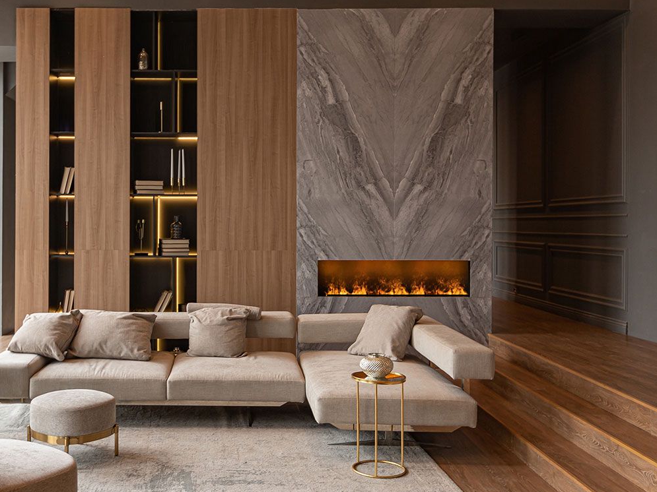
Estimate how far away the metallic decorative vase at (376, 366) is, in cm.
402.7
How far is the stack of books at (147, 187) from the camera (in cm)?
646.9
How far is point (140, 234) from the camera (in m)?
6.68
